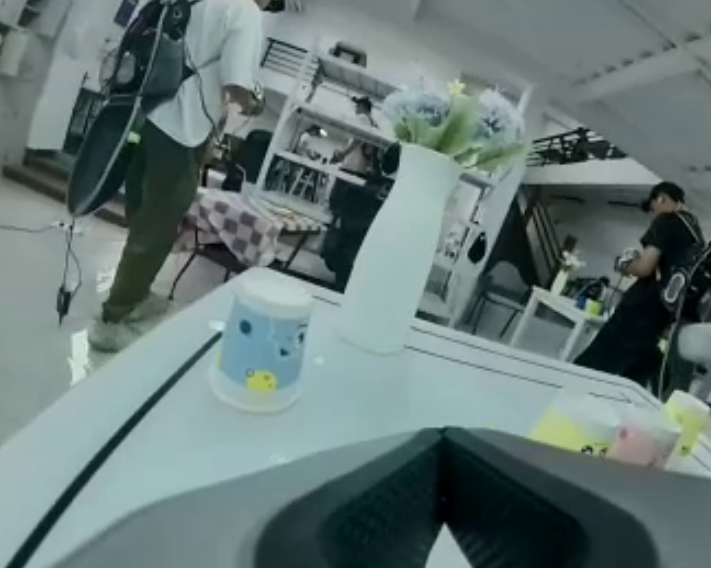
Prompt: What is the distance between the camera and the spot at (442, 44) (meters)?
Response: 2.82 meters

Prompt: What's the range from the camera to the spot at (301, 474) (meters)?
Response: 0.09 meters

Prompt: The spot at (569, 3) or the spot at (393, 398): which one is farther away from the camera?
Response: the spot at (569, 3)

